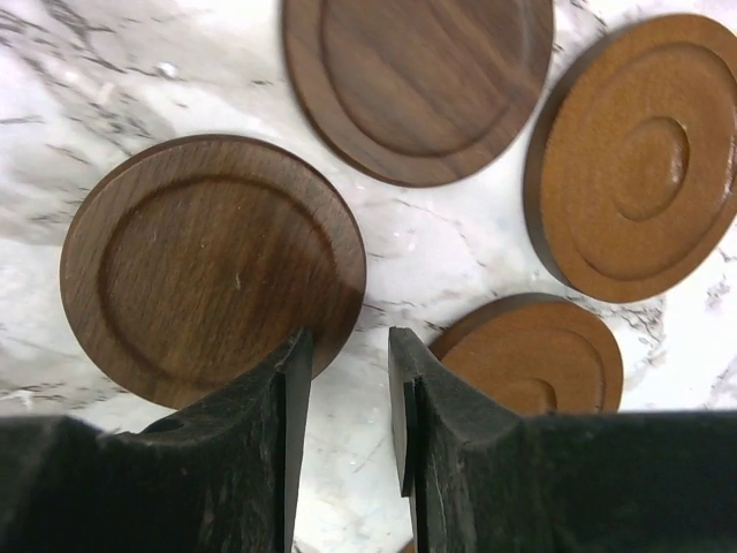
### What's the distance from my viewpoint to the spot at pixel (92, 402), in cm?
Roughly 14.4 cm from the viewpoint.

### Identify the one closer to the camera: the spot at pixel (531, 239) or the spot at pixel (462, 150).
The spot at pixel (462, 150), by the look of it.

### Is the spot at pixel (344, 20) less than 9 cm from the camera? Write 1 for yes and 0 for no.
0

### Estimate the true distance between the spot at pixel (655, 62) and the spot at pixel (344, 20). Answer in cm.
About 11.6 cm, straight-line.

